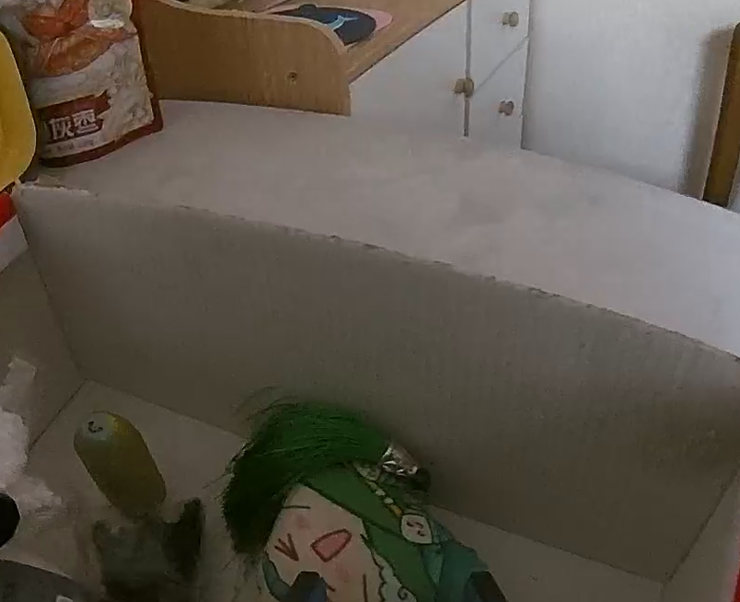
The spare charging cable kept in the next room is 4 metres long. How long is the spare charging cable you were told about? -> The spare charging cable is 4 metres long.
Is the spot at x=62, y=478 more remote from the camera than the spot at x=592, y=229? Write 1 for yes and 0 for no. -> 0
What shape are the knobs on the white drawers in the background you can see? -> The knobs are small and round.
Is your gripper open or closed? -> It's open
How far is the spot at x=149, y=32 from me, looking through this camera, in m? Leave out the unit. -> 0.520
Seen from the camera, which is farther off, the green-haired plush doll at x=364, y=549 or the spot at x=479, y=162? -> spot at x=479, y=162
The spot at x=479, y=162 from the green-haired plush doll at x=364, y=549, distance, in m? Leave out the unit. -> 0.296
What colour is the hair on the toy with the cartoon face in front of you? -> Dark green
